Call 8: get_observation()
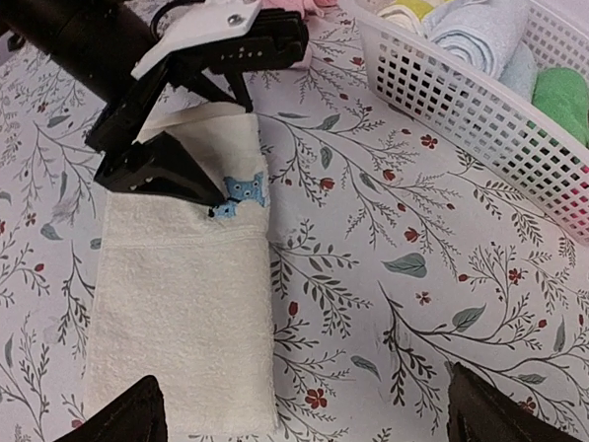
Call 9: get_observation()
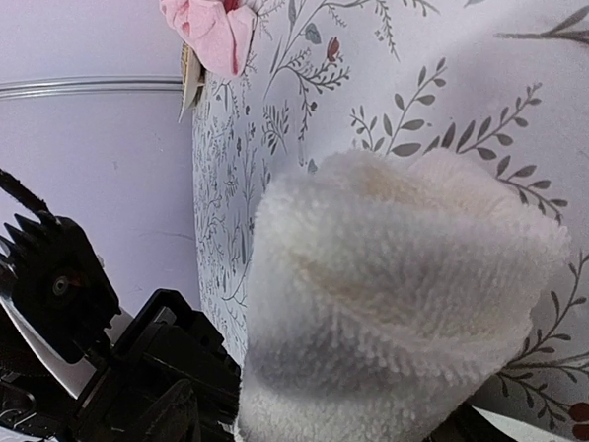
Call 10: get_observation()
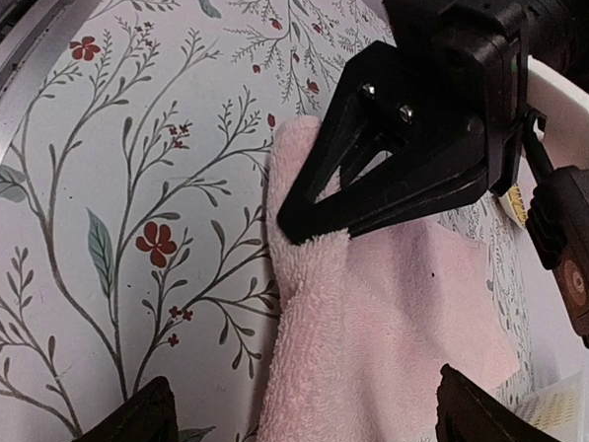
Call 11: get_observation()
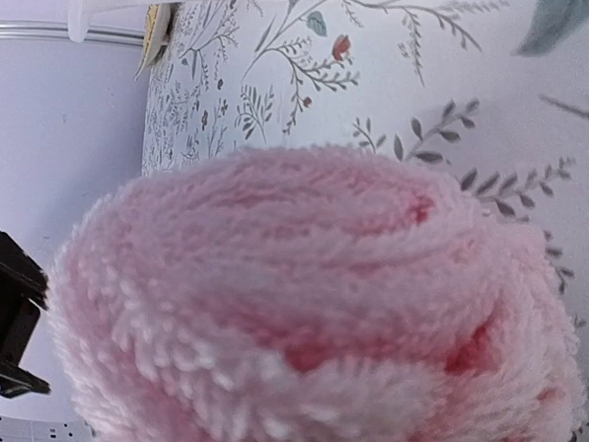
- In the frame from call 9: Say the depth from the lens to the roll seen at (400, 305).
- approx. 5.3 cm
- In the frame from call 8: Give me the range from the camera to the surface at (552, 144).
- approx. 18.3 cm
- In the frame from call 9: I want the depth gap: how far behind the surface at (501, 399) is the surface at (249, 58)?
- approx. 19.6 cm
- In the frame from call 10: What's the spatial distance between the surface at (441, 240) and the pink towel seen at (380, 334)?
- approx. 12.1 cm
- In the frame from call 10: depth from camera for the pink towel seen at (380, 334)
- approx. 17.0 cm
